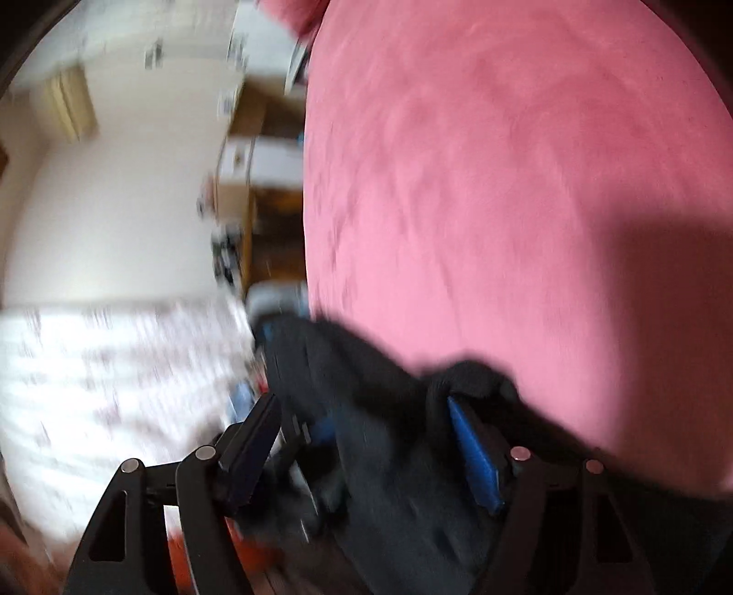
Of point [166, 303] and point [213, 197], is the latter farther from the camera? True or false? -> false
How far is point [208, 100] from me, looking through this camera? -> approx. 4.0 ft
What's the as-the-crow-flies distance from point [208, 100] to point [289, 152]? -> approx. 2.8 ft
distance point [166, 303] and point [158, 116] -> approx. 4.2 ft
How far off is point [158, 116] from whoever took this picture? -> approx. 3.7 ft
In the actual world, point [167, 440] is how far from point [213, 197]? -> approx. 4.1 ft
